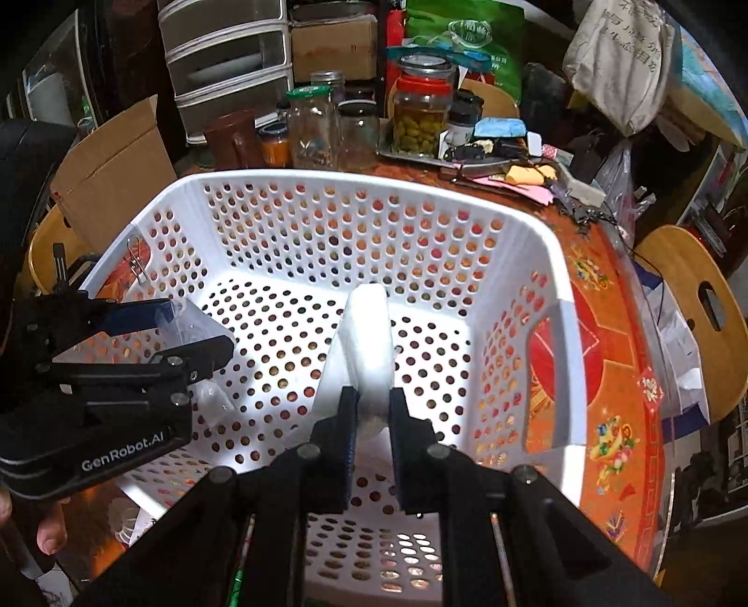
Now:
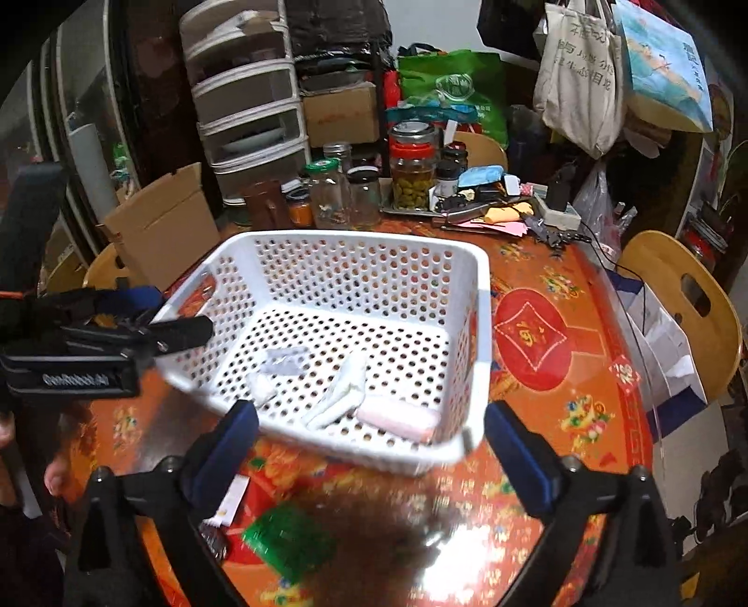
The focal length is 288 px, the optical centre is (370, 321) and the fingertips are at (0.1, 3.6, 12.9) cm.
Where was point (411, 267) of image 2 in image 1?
[435, 236]
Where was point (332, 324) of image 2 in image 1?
[309, 304]
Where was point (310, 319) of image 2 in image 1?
[279, 296]
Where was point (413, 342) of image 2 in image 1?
[423, 340]
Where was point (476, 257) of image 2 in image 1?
[542, 237]
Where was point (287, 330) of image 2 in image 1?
[247, 311]
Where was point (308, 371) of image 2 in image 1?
[276, 378]
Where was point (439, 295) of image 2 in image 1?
[469, 279]
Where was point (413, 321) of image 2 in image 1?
[423, 308]
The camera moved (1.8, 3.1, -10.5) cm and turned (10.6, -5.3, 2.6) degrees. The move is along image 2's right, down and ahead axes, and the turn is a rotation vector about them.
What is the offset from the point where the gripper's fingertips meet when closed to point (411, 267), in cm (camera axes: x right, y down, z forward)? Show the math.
In image 1: (435, 236)
Lens distortion: small
With the camera's turn undone = (435, 236) rotated by (-10.6, 5.3, -2.6) degrees = (458, 287)
Parallax in x = 458 − 411 = 47 px
Pixels from centre = 458 − 370 = 88 px
Depth = (focal length × move right − pixels from centre × move ahead) ÷ parallax = (288 × 1.8 − 88 × (-10.5)) ÷ 47 = (518.4 − (-924)) ÷ 47 = 1442.4 ÷ 47 = 30.7 cm
Right of the camera ≈ 4.5 cm
Down from the camera ≈ -5.8 cm
From the fingertips = (right, down, depth) − fingertips = (4.5, -5.8, 30.7) − (0.1, 3.6, 12.9) = (4.4, -9.4, 17.8) cm
Is that point where the fingertips would close? no
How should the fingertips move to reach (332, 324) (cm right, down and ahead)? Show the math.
In image 1: (309, 304)
Lens distortion: small
With the camera's turn undone = (309, 304) rotated by (-10.6, 5.3, -2.6) degrees = (337, 360)
Parallax in y = 360 − 324 = 36 px
Pixels from centre = 360 − 321 = 39 px
Depth = (focal length × move down − pixels from centre × move ahead) ÷ parallax = (288 × 3.1 − 39 × (-10.5)) ÷ 36 = (892.8 − (-409.5)) ÷ 36 = 1302.3 ÷ 36 = 36.2 cm
Right of the camera = (x − centre x) × depth ÷ focal length = (332 − 370) × 36.2 ÷ 288 = -4.8 cm
Down from the camera = (y − centre y) × depth ÷ focal length = (324 − 321) × 36.2 ÷ 288 = 0.4 cm
From the fingertips = (right, down, depth) − fingertips = (-4.8, 0.4, 36.2) − (0.1, 3.6, 12.9) = (-4.9, -3.2, 23.3) cm
Is that point where the fingertips would close? no
